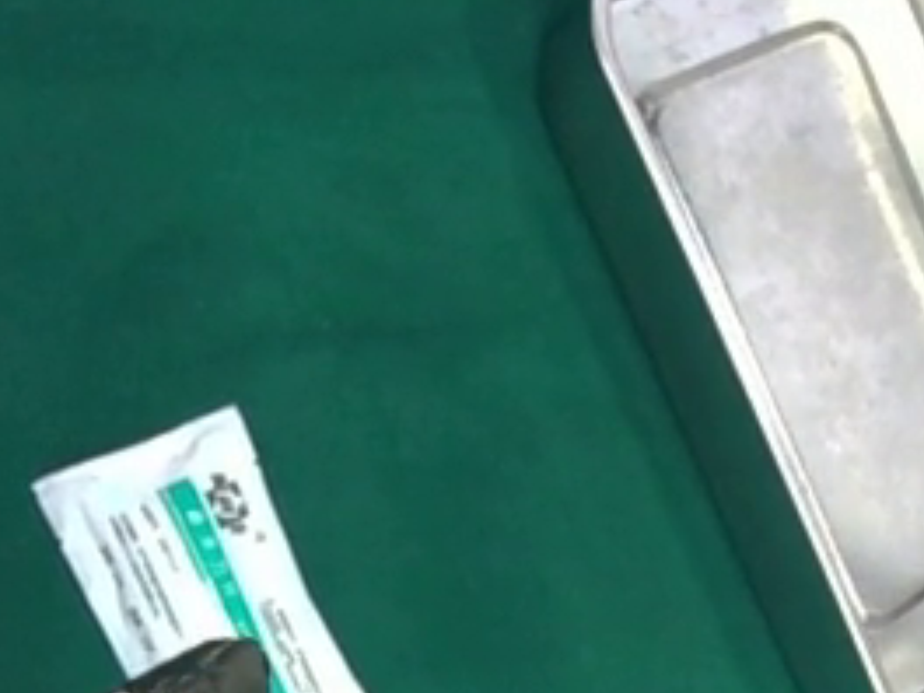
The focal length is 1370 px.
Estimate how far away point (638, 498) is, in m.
0.37
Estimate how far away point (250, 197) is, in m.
0.32
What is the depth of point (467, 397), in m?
0.35
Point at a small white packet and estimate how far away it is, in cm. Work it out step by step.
Pixel: (166, 526)
Opposite edges: (127, 672), (303, 585)
Apparent span = √((303 − 127)² + (672 − 585)²) = 196 px
True span ≈ 4.3 cm
Depth = focal length × true span / apparent span = 1370 × 4.3 / 196 = 30.1 cm
